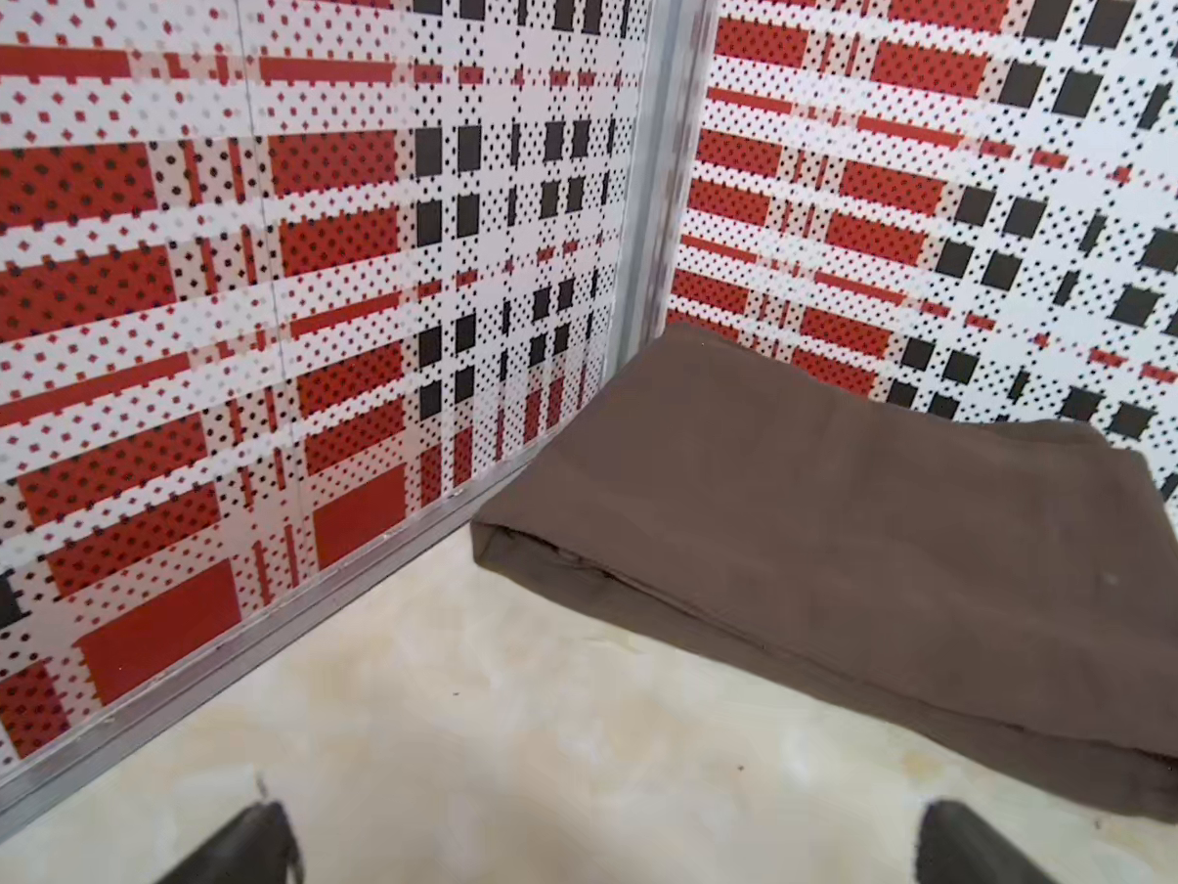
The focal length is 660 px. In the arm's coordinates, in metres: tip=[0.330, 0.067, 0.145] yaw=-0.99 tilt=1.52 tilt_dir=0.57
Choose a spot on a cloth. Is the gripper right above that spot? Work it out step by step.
Cloth: at (944, 573)
Going straight down, the gripper lands: below the picture
Gap right in the picture ~ 0.191 m
Gap up in the picture ~ 0.206 m
Picture right, in the arm's axes = (cos(yaw), sin(yaw)) = (cos(-0.99), sin(-0.99)) = (0.549, -0.836)
Picture up, in the arm's axes = (-sin(yaw), cos(yaw)) = (0.836, 0.549)
Move = gap right * picture right + gap up * picture up = 0.191 * (0.549, -0.836) + 0.206 * (0.836, 0.549) = (0.277, -0.047) m
Target = tip + move = (0.330, 0.067) + (0.277, -0.047) = (0.607, 0.020) m
Distance to move = sqrt(0.277**2 + (-0.047)**2) = 0.281 m
Lined up (within 0.02 m)? 0.281 >= 0.02, so no
